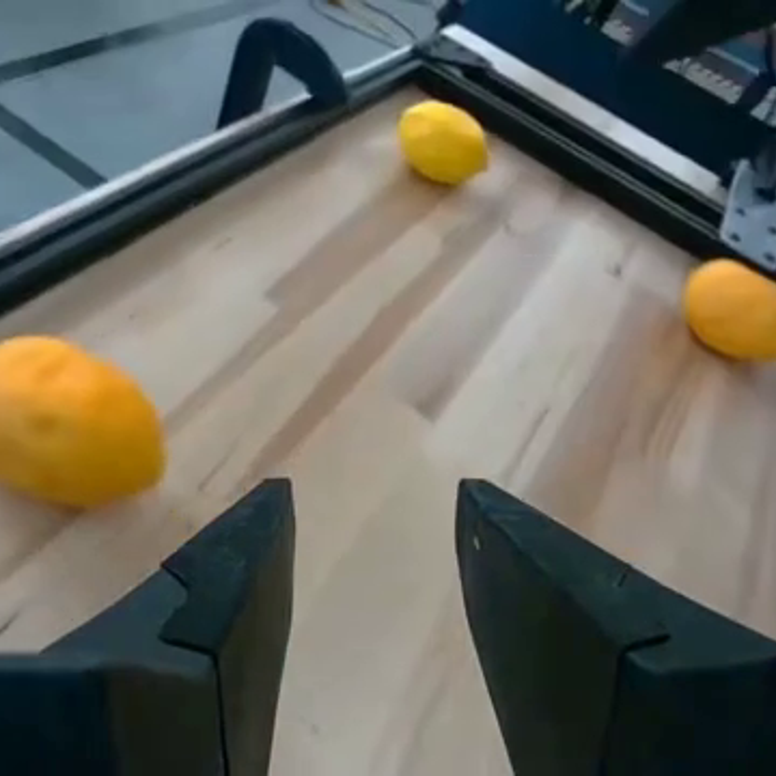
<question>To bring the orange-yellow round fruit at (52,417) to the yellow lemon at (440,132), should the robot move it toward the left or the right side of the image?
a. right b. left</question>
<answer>a</answer>
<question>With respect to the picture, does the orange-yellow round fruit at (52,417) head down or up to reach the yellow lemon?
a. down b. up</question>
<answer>b</answer>
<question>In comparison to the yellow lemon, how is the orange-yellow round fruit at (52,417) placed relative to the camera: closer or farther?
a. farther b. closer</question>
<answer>b</answer>
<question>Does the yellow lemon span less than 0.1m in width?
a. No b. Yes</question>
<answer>b</answer>
